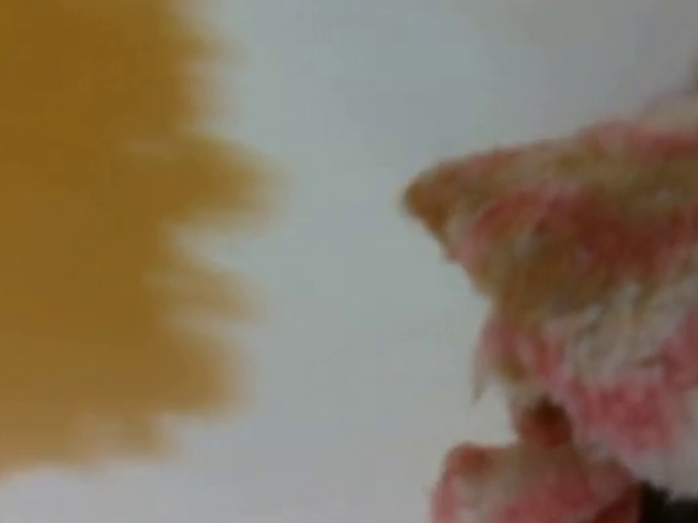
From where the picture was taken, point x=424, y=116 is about 9.2 inches away.
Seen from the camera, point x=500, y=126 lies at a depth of 9.2 inches.
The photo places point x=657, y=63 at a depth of 9.0 inches.
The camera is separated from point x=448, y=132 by 9.2 inches.
